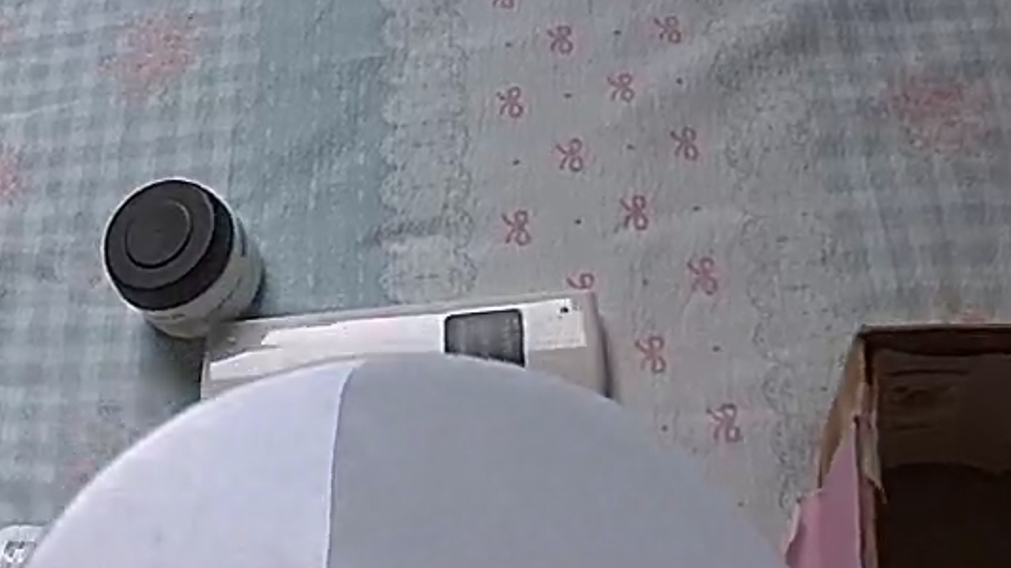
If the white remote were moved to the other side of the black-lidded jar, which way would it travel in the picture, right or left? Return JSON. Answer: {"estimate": "left"}
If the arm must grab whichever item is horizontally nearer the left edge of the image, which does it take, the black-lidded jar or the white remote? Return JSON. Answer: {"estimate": "the black-lidded jar"}
